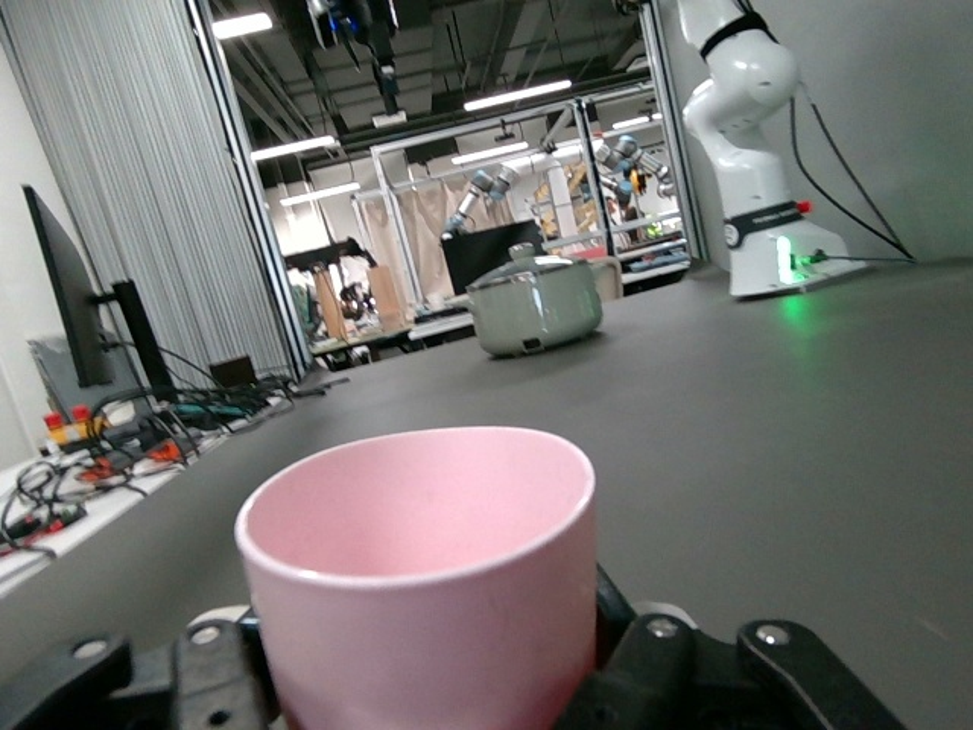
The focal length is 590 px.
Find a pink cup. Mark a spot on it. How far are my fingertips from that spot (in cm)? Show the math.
Where the fingertips would meet: pixel (454, 593), depth ≈ 16.4 cm
Pink cup: pixel (376, 584), depth ≈ 8.3 cm
Ahead = object depth - fingertip depth = 8.3 - 16.4 = -8.1 cm
Right of the fingertips ≈ -0.6 cm
Down from the fingertips ≈ -3.2 cm
Total distance = sqrt(ahead^2 + right^2 + down^2) = sqrt((-8.1)^2 + (-0.6)^2 + (-3.2)^2) = 8.7 cm
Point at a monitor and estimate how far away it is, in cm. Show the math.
Location: (76, 295)
Edges: (52, 213), (100, 384)
Span in pixels = sqrt((100 - 52)^2 + (384 - 213)^2) = 178 px
Physical span ≈ 29.9 cm
Distance from the camera = focal length * physical span / span in pixels = 590 * 29.9 / 178 = 99.1 cm
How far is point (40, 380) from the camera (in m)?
2.197
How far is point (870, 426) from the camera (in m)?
0.373
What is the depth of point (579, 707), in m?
0.085
